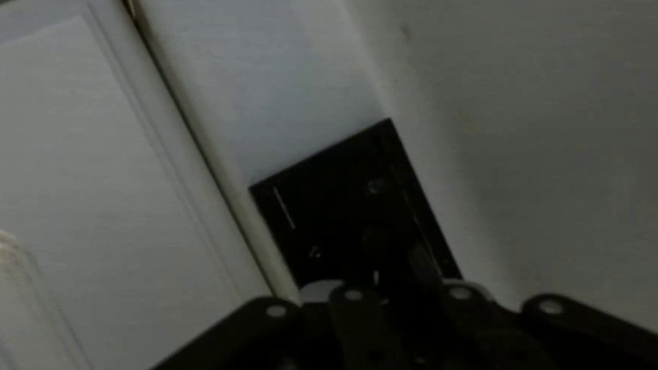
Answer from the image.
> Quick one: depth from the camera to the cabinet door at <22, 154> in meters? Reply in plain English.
The distance from the camera to the cabinet door at <22, 154> comes out to 0.152 m.
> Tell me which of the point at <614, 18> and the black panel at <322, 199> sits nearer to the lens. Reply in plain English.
Of the point at <614, 18> and the black panel at <322, 199>, the lower depth value goes to the point at <614, 18>.
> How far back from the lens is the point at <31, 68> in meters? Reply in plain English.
From the viewpoint of this photo, the point at <31, 68> is 0.155 m away.
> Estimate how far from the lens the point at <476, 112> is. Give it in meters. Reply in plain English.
The estimated depth of the point at <476, 112> from the camera is 0.167 m.
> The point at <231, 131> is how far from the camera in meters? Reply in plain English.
From the viewpoint of this photo, the point at <231, 131> is 0.167 m away.
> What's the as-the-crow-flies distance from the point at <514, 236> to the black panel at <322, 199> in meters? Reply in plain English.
In the real scene, the point at <514, 236> and the black panel at <322, 199> are separated by 0.061 m, point to point.
